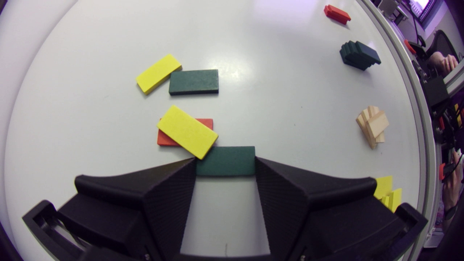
breadth of the green brick located at column 227, row 160: 2.3 centimetres
